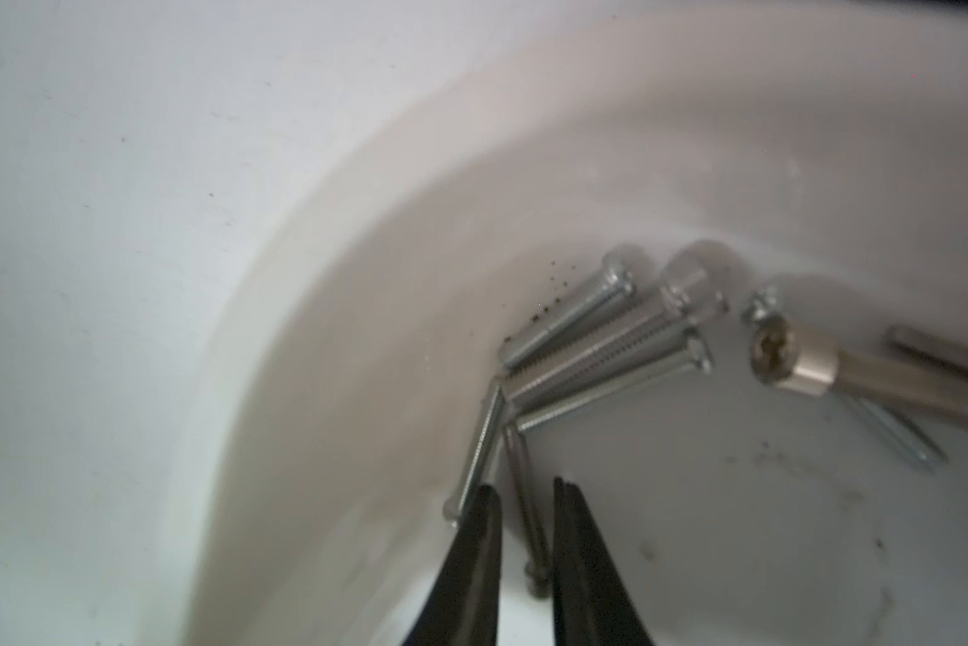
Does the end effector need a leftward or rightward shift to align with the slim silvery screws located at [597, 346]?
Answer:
Right, that's it.
